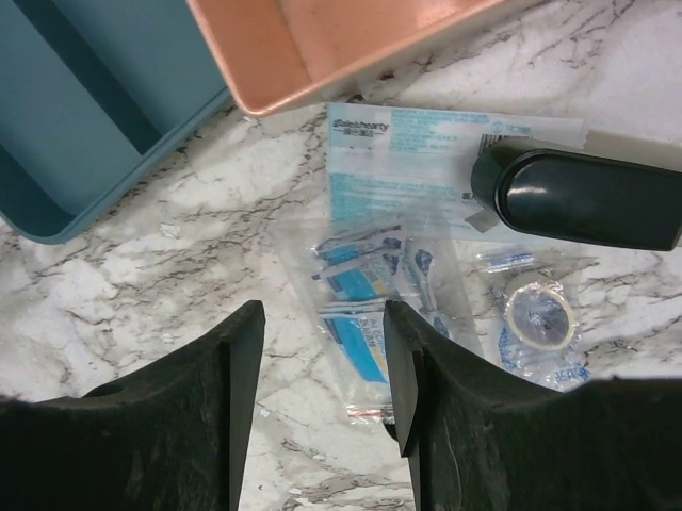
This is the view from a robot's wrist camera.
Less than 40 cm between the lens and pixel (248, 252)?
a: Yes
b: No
a

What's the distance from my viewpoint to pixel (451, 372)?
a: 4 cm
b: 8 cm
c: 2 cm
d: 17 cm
b

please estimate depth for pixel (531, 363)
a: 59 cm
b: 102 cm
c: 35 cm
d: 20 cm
d

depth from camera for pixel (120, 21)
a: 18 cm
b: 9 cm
a

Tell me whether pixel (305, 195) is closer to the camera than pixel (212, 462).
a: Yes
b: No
b

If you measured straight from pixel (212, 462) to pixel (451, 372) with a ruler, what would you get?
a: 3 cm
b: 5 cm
b

